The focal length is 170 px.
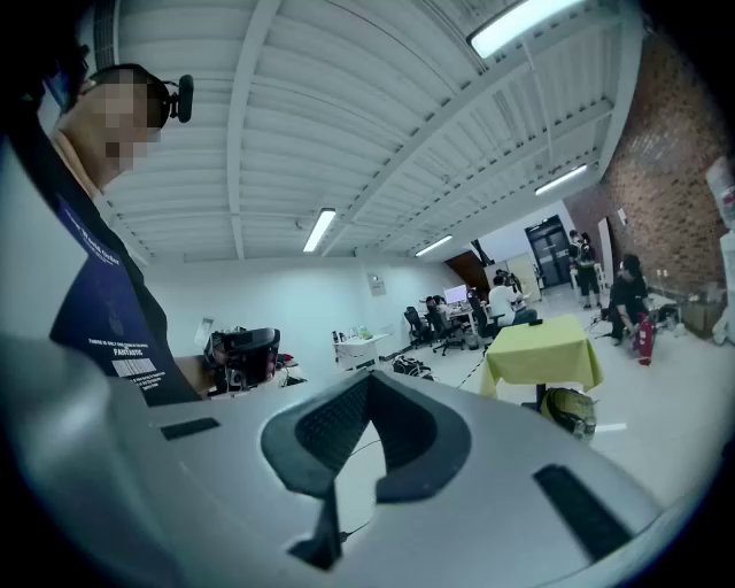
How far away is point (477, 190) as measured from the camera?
2769mm

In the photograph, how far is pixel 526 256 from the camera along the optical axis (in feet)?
15.452

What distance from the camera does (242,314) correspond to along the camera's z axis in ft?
9.112

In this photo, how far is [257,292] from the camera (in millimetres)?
3013

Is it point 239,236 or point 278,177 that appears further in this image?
point 239,236

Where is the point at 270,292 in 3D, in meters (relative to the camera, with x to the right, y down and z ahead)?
(-1.919, 0.025, 3.138)

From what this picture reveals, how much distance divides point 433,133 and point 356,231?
2472 millimetres

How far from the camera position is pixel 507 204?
312.0 centimetres

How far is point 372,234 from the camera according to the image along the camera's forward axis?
3943 millimetres

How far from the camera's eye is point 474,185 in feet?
7.828

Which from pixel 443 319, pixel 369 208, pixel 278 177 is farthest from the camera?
pixel 443 319

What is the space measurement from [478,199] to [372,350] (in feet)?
12.791

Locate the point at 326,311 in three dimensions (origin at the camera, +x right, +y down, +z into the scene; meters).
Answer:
(-0.893, 0.446, 3.639)

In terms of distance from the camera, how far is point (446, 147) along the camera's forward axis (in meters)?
1.745

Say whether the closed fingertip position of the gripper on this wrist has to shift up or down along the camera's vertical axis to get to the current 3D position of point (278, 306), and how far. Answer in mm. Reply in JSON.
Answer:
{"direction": "down", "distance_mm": 241}

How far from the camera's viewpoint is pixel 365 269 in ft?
14.289

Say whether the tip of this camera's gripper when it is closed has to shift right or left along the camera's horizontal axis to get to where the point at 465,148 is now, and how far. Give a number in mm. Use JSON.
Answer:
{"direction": "right", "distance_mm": 1313}

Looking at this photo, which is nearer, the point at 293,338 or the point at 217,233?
the point at 217,233

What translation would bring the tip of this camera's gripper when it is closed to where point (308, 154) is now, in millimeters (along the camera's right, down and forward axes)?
(-653, -1554, 1456)

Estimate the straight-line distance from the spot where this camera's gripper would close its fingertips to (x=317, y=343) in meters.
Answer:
3.554

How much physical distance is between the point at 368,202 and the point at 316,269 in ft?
6.516

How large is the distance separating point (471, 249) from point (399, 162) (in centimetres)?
562.1

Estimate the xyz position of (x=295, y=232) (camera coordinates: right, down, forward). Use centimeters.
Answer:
(-133.1, -107.1, 295.3)

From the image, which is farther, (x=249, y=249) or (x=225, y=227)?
(x=249, y=249)

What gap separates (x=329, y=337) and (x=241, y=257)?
236.4 cm

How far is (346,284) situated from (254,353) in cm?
381.8

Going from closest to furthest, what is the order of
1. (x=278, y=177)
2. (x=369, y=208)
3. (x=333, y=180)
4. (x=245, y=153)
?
1. (x=245, y=153)
2. (x=278, y=177)
3. (x=333, y=180)
4. (x=369, y=208)
